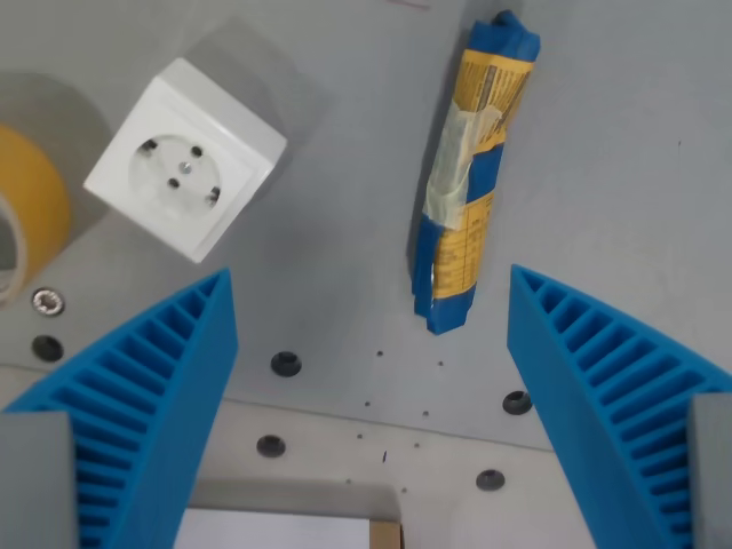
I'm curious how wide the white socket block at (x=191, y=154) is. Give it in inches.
About 2.4 in
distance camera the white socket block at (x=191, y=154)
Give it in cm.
About 31.6 cm
